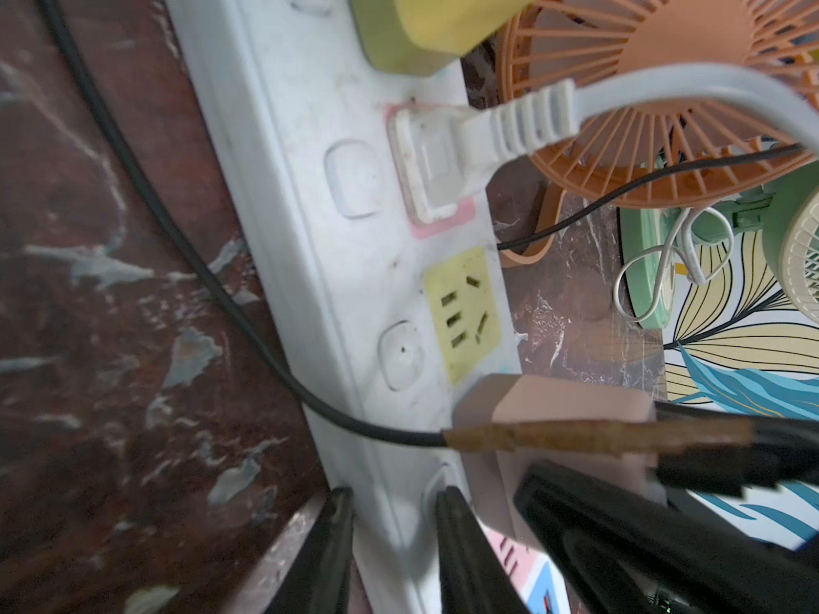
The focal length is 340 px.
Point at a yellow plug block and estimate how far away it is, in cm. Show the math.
Pixel: (457, 280)
Opposite edges: (452, 257), (474, 366)
Size in pixels = √((474 − 452)² + (366 − 257)²) = 111 px
Real size ≈ 3.4 cm
Depth = focal length × real size ÷ size in pixels = 340 × 3.4 ÷ 111 = 10.4 cm
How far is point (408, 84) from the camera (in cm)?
9.4
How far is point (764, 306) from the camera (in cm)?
49.3
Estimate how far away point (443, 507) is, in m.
0.085
